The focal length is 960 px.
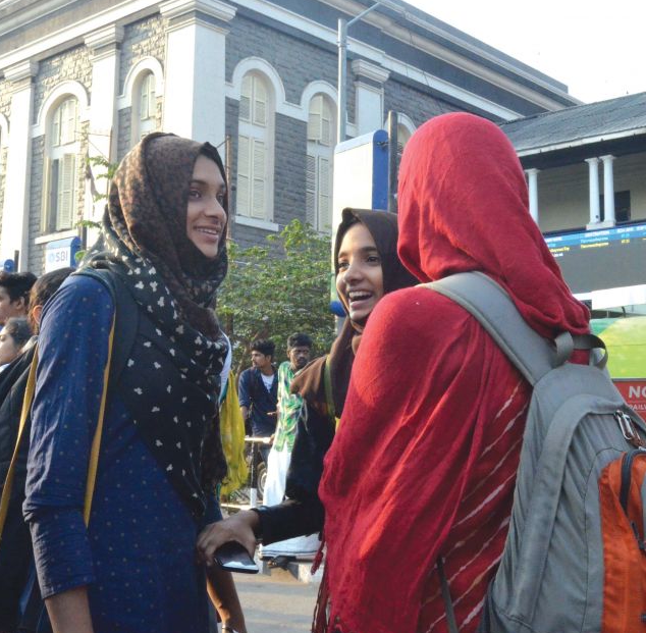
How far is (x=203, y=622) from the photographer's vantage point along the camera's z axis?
2.18 meters

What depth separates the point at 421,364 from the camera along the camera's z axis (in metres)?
1.66

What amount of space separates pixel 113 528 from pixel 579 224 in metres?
23.7

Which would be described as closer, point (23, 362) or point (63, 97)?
point (23, 362)

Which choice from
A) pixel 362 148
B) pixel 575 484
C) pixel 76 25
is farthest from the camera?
pixel 76 25

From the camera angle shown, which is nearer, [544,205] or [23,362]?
[23,362]

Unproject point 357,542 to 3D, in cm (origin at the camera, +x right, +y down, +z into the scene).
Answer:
(6, 40, 171)

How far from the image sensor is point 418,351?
1666mm

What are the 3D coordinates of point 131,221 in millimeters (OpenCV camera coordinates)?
(-441, -219, 2200)

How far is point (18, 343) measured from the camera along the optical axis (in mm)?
4538

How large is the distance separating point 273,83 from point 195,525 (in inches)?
798

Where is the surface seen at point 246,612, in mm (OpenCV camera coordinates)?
(-541, 2077, 6726)

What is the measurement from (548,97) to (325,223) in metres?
11.8

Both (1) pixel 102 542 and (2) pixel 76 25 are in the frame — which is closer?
(1) pixel 102 542

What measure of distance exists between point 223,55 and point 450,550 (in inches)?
777

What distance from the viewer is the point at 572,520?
1554 mm

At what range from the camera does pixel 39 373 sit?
6.50 ft

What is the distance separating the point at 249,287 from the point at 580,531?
653 inches

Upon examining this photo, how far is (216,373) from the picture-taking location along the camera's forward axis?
229cm

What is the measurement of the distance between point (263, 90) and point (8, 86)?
750 centimetres

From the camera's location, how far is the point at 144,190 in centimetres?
222

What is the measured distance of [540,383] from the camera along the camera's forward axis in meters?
1.65

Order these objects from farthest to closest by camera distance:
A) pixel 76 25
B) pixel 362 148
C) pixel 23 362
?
pixel 76 25 > pixel 362 148 > pixel 23 362
